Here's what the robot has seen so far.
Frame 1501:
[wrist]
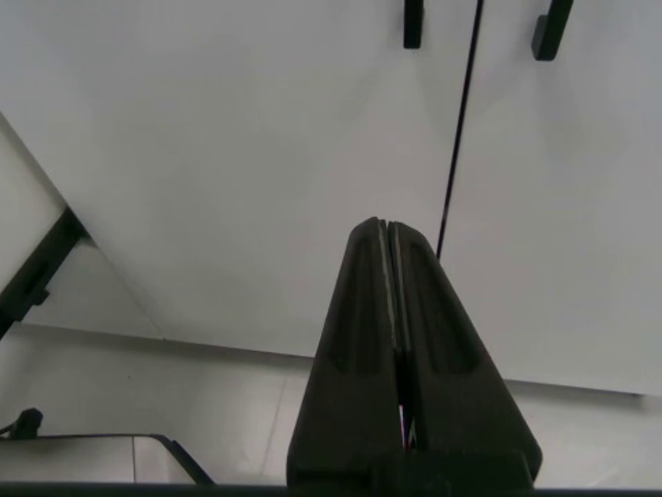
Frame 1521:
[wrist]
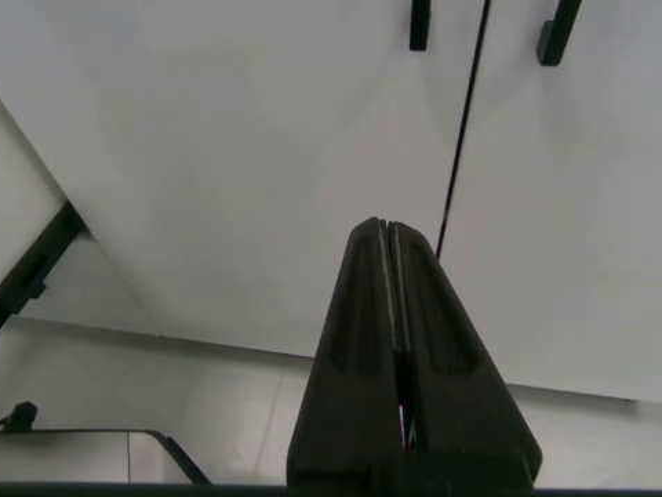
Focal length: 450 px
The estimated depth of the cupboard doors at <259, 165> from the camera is 35.9 centimeters.
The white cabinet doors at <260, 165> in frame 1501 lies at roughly 35.6 centimeters from the camera.
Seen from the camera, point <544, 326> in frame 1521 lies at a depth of 46.9 centimeters.
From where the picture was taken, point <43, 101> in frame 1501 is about 34.2 centimeters away.
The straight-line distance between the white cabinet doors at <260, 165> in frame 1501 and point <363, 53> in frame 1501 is 12.8 centimeters.
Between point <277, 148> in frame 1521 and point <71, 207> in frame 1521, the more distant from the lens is point <71, 207> in frame 1521.
